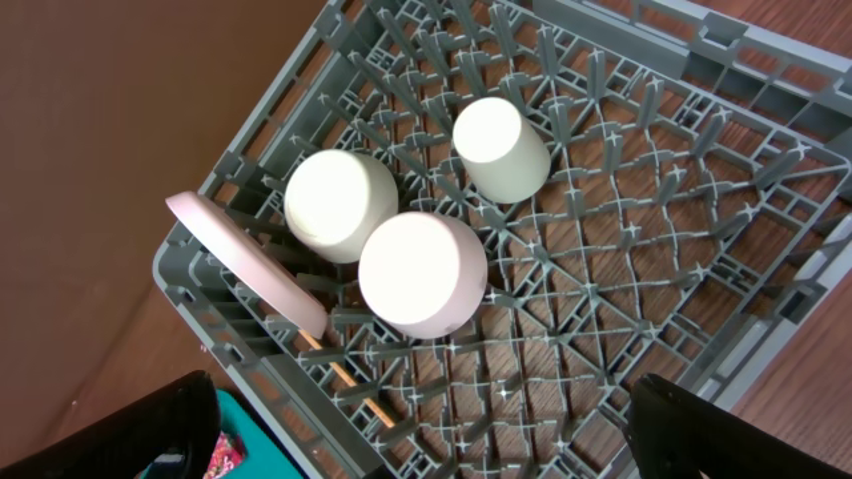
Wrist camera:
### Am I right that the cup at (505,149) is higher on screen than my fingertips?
yes

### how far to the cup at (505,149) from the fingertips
27.2cm

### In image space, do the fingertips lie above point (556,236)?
no

